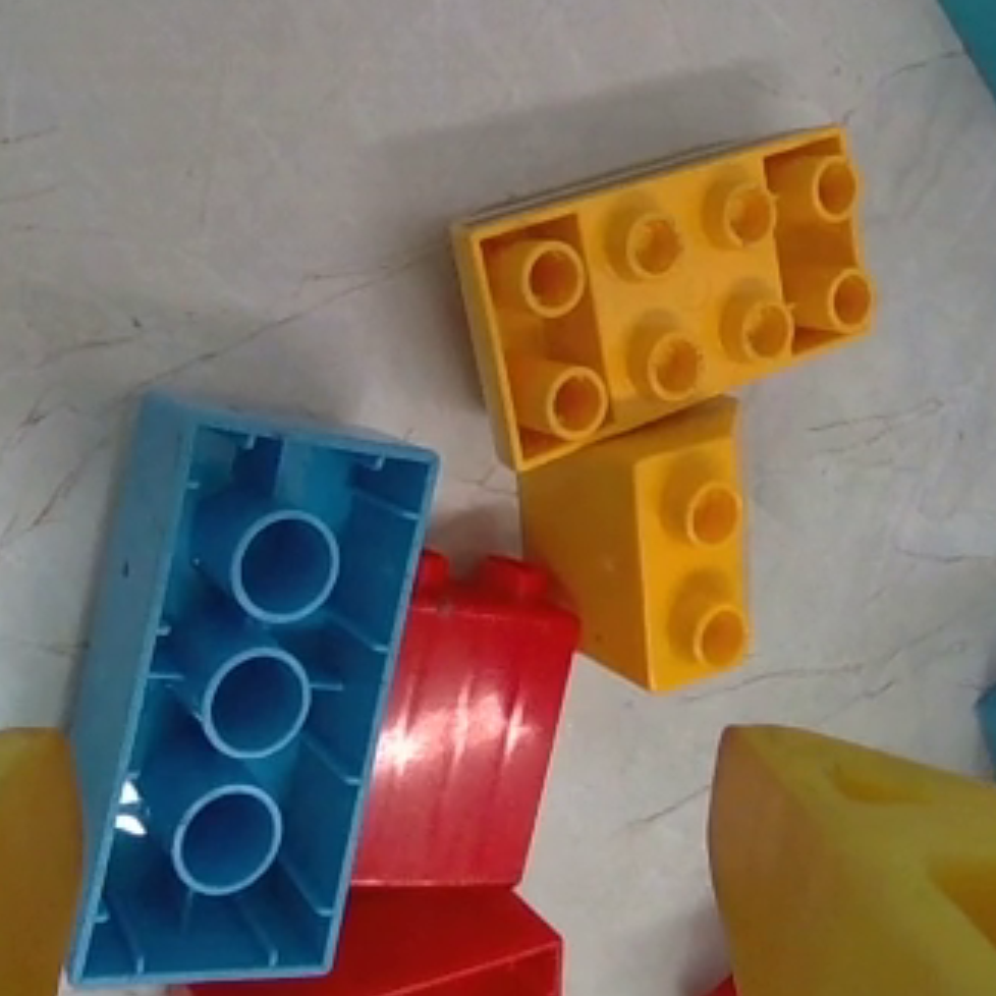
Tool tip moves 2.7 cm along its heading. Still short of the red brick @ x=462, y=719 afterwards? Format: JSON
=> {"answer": true}
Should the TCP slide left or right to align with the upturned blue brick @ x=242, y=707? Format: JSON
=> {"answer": "left"}
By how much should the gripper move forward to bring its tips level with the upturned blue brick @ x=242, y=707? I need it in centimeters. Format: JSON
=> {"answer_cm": 3.9}
